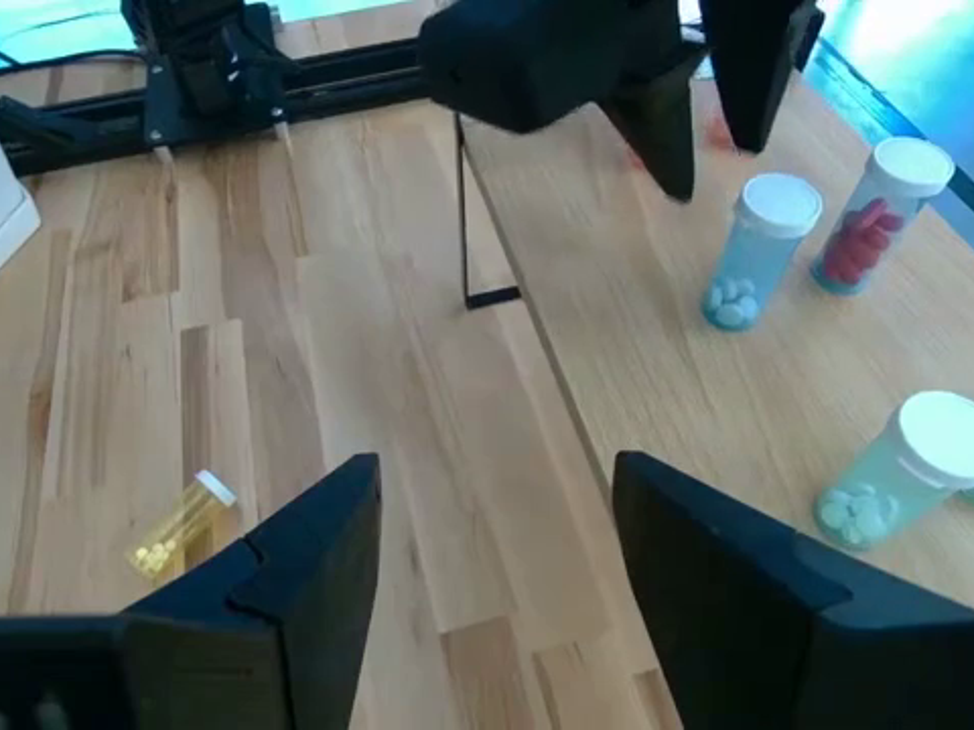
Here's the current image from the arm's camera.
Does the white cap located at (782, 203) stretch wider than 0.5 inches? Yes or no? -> yes
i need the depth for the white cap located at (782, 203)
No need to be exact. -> 23 centimeters
